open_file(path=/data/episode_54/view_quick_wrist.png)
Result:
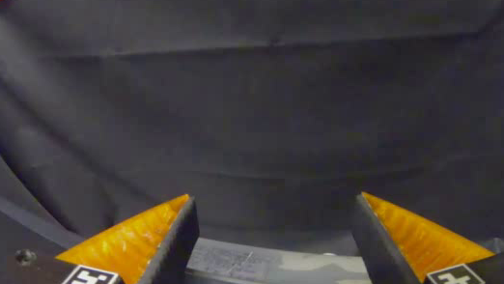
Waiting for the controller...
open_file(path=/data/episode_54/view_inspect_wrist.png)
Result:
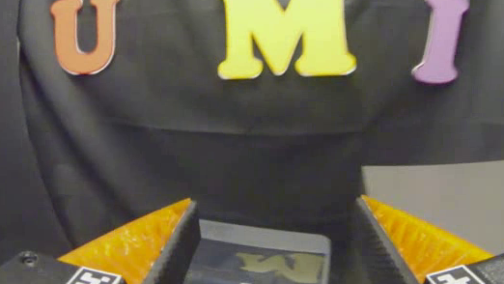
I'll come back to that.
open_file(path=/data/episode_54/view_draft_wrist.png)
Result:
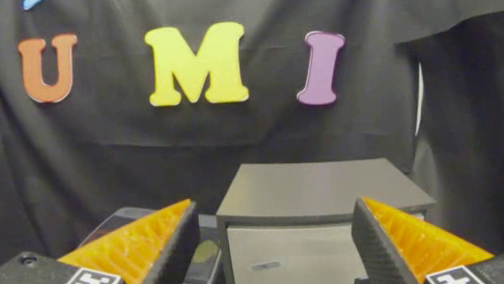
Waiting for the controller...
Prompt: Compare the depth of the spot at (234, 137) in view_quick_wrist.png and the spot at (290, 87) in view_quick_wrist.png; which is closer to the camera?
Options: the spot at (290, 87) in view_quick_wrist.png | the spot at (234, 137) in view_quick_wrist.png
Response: the spot at (290, 87) in view_quick_wrist.png

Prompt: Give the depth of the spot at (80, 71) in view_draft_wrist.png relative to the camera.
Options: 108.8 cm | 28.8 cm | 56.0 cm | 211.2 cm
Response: 108.8 cm

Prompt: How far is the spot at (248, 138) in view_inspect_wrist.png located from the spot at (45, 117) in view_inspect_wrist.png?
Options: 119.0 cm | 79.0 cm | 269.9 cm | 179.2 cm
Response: 79.0 cm

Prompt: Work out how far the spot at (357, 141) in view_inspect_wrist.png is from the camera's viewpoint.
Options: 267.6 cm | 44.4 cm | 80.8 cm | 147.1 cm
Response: 80.8 cm

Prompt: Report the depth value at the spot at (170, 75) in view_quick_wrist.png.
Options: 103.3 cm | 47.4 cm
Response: 47.4 cm

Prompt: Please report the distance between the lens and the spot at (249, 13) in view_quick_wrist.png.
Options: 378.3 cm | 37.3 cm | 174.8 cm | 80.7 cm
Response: 37.3 cm

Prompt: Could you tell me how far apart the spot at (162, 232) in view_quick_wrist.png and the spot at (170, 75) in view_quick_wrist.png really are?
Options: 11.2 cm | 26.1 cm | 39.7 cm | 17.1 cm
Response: 39.7 cm

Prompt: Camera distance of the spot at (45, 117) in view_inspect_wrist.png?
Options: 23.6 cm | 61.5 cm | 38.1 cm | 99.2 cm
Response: 99.2 cm

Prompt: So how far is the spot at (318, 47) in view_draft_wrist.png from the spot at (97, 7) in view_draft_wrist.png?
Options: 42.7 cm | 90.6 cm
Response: 90.6 cm

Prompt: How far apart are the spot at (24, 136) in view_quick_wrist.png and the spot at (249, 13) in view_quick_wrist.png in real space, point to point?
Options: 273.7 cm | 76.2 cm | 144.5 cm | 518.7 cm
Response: 76.2 cm

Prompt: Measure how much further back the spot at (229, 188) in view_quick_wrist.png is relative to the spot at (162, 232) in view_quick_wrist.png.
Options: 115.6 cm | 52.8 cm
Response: 52.8 cm

